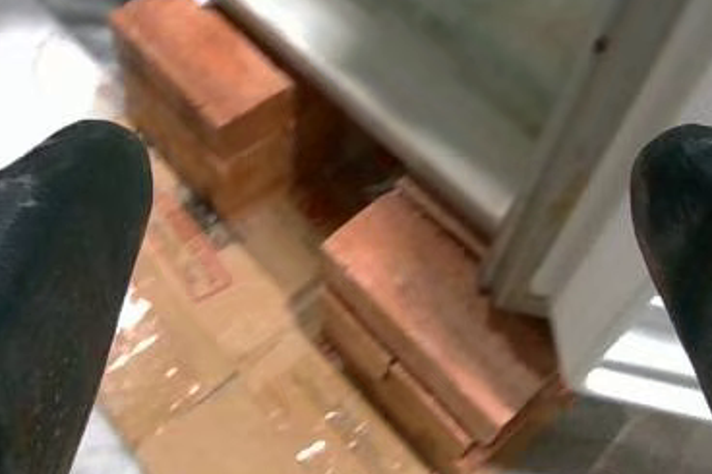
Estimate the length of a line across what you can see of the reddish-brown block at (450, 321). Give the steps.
Physical span: about 20.4 cm
Edges: (351, 222), (529, 400)
Span in pixels = sqrt((529 - 351)^2 + (400 - 222)^2) = 252 px
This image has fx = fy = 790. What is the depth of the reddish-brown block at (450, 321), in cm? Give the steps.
Distance from the camera = focal length * physical span / span in pixels = 790 * 20.4 / 252 = 64.0 cm
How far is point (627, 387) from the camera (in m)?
0.513
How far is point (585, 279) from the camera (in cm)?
47.6
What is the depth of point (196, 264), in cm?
86.6
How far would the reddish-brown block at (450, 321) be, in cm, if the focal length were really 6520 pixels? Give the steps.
Distance from the camera = focal length * physical span / span in pixels = 6520 * 20.4 / 252 = 527.8 cm
